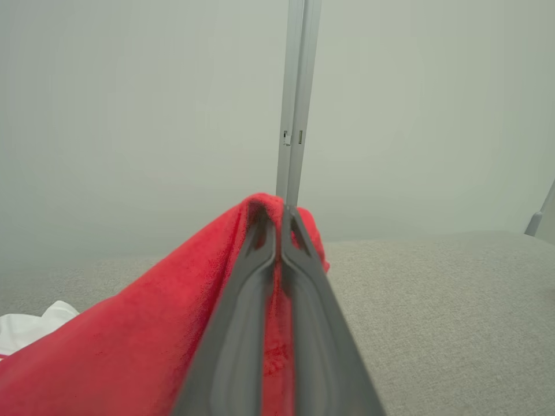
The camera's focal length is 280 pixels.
Query: Is the spot at pixel (280,21) nearer to the point the photo was taken from than the spot at pixel (308,94)? (yes/no)
Result: yes
Query: Depth-wise, which is further back, the spot at pixel (75,204) or the spot at pixel (0,86)?
Result: the spot at pixel (75,204)
Query: depth of the spot at pixel (243,149)
Result: about 674 mm
